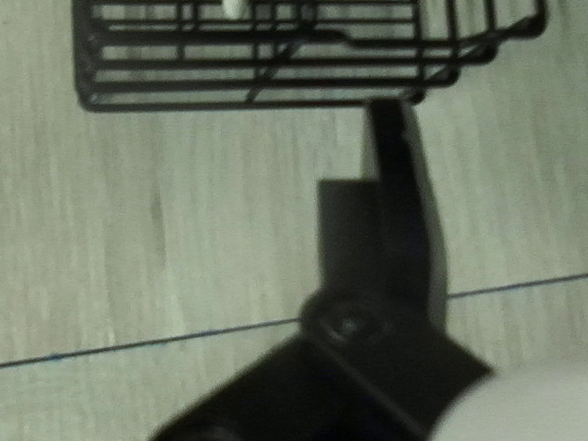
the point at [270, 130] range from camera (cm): 33.8
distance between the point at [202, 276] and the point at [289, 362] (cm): 21.8
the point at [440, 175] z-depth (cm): 35.2
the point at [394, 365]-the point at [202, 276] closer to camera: point at [394, 365]
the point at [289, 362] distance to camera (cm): 11.2
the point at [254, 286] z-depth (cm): 33.2
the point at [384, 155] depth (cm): 13.0
